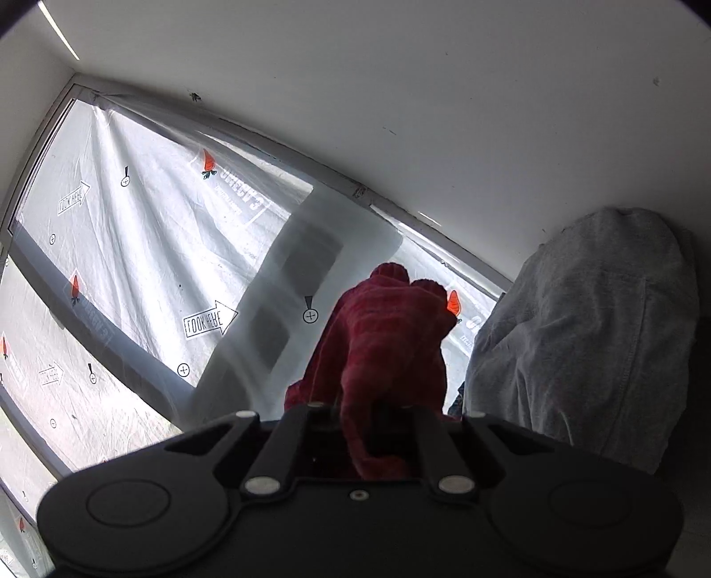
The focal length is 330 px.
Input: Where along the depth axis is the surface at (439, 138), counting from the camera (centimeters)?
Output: 27.2 centimeters
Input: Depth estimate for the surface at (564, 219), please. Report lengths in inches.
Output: 10.6 inches
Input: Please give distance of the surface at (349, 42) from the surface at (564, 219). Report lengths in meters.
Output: 0.247 meters
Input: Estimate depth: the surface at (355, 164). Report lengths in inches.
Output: 18.3 inches
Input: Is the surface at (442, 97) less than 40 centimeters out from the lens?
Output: yep
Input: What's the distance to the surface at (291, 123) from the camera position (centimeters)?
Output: 42.3 centimeters
